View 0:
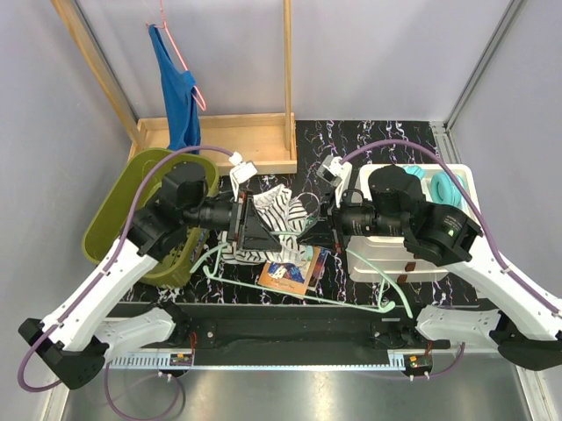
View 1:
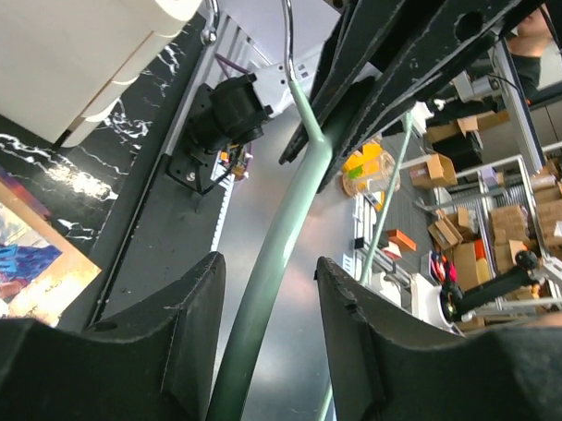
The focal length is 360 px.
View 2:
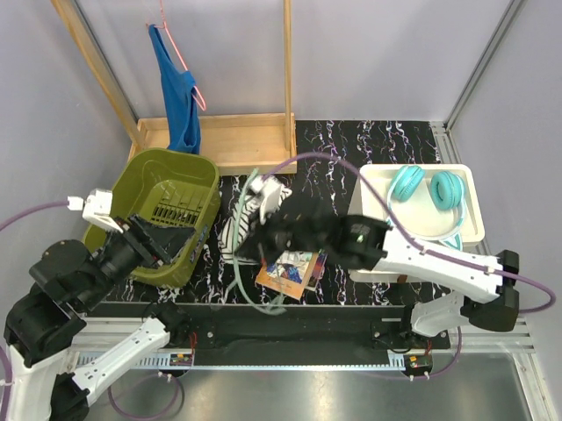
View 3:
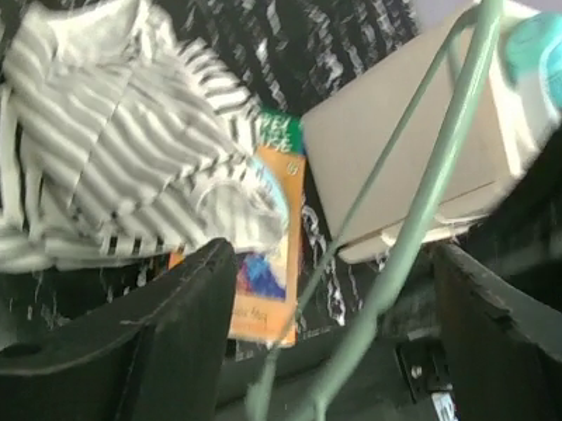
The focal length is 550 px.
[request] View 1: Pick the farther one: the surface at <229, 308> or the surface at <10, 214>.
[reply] the surface at <229, 308>
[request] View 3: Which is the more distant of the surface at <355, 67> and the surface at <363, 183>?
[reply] the surface at <355, 67>
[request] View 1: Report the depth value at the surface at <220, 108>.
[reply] approx. 19.4 inches
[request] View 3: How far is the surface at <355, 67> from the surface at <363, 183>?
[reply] approx. 10.5 inches
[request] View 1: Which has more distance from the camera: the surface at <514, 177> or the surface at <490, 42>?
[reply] the surface at <514, 177>
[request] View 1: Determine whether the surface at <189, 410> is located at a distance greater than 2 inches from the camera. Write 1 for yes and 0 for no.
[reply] 1
